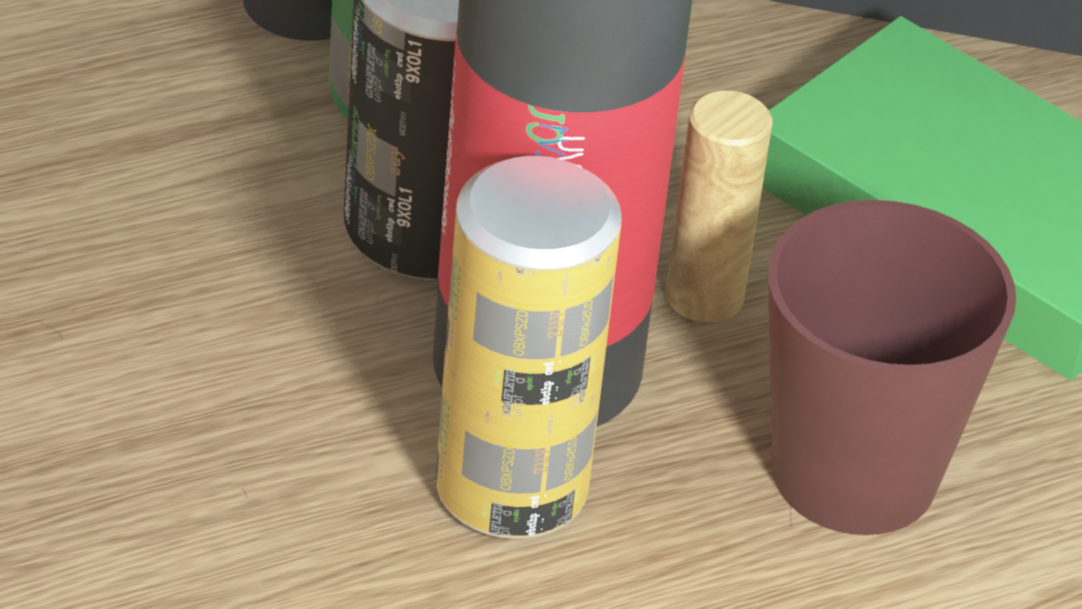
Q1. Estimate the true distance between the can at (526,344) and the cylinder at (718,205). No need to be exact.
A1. 5 inches

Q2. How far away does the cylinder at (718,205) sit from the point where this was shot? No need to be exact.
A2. 48 inches

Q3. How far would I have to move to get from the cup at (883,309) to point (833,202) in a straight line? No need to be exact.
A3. 4 inches

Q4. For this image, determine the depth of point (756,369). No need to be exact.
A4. 49 inches

